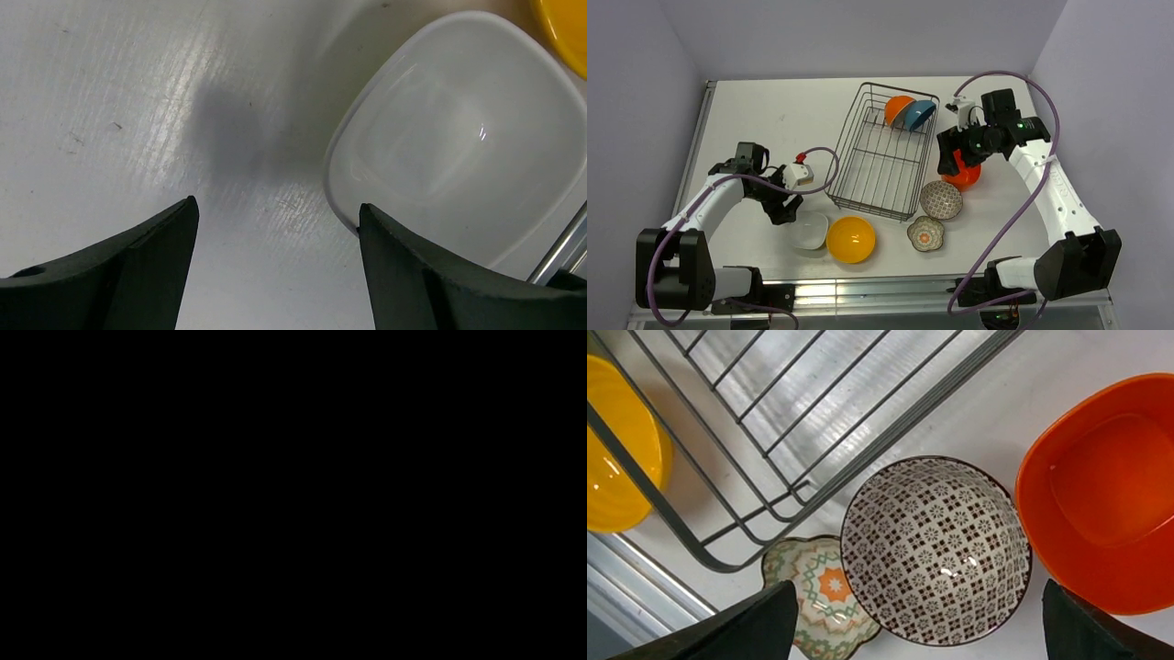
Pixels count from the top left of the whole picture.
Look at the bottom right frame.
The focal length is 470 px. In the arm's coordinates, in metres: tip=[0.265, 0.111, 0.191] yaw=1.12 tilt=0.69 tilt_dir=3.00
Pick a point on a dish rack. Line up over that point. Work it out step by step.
Dish rack: at (613, 443)
Where the gripper would land: (989, 509)
Offset right in the picture ≈ -0.192 m
Offset up in the picture ≈ 0.045 m
Picture right, in the arm's axes = (cos(yaw), sin(yaw)) = (cos(1.12), sin(1.12)) = (0.436, 0.900)
Picture up, in the arm's axes = (-sin(yaw), cos(yaw)) = (-0.900, 0.436)
Move = offset right * picture right + offset up * picture up = -0.192 * (0.436, 0.900) + 0.045 * (-0.900, 0.436) = (-0.124, -0.153) m
New position = tip + move = (0.265, 0.111) + (-0.124, -0.153) = (0.141, -0.042) m
Length of the move = sqrt((-0.124)^2 + (-0.153)^2) = 0.197 m
Lined up to begin with (within 0.02 m)? 0.197 >= 0.02, so no
